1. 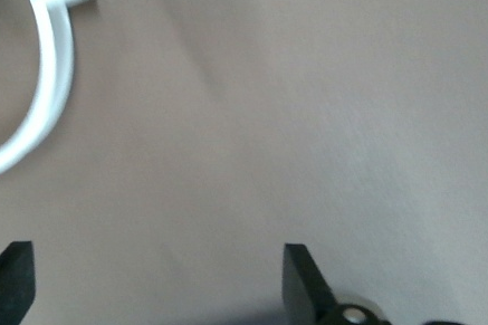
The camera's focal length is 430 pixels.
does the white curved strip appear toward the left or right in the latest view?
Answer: left
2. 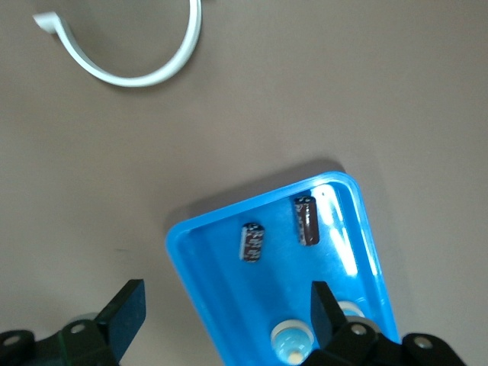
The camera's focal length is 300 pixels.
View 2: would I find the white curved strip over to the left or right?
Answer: left
